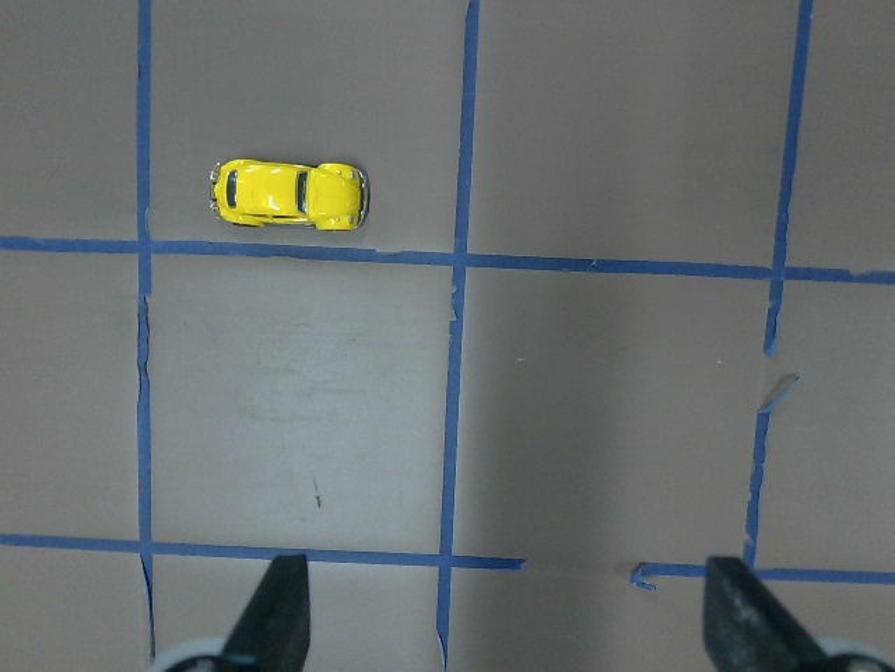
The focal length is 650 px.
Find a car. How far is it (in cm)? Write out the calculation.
Location: (325, 196)
Edge pixels: (211, 191), (368, 198)
Span in the image = √((368 - 211)² + (198 - 191)²) = 157 px
True span ≈ 11.1 cm
Distance = focal length · true span / span in the image = 650 · 11.1 / 157 = 46.0 cm
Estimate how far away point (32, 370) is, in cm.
49.0
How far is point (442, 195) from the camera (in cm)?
48.2
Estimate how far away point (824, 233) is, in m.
0.488
